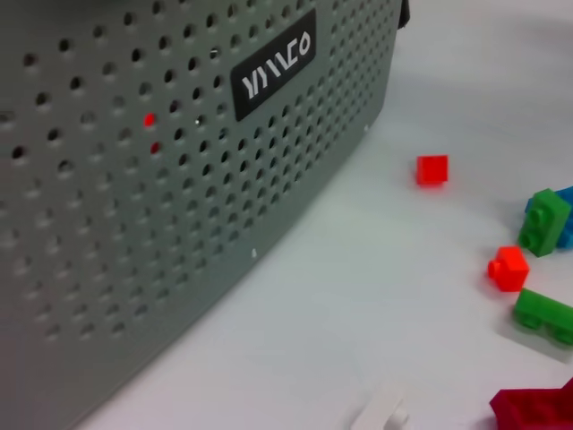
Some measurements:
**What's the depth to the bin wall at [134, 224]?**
178 millimeters

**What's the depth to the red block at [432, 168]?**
317 millimeters

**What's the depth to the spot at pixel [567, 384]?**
212 millimeters

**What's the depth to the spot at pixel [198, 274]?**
221 millimeters

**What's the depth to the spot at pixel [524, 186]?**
322 millimeters

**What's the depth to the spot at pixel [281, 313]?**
251 millimeters

